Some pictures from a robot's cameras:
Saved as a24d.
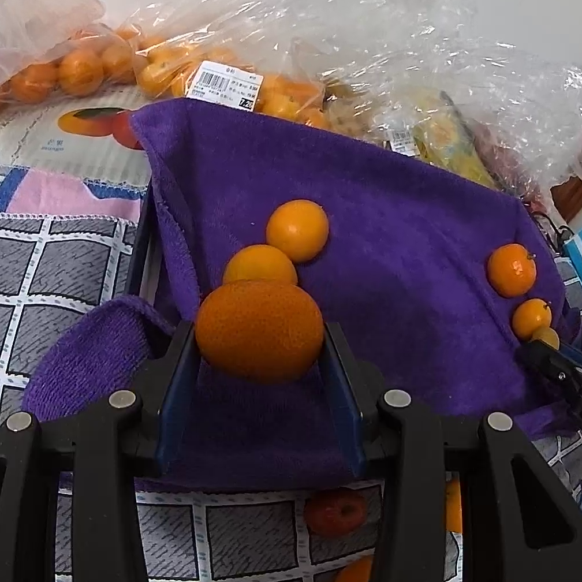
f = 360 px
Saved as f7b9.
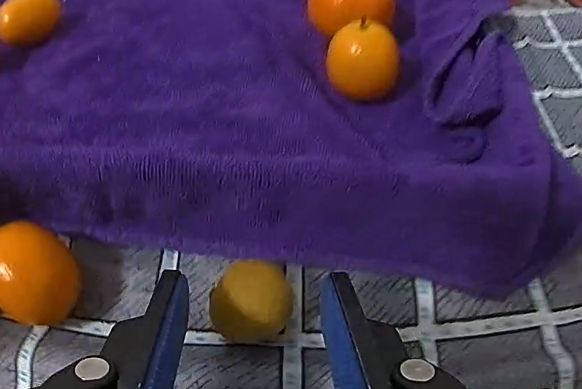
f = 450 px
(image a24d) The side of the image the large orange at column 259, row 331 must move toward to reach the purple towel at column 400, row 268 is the right.
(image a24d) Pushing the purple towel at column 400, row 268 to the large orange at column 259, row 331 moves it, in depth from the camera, closer
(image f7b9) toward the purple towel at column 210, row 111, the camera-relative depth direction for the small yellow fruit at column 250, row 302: farther
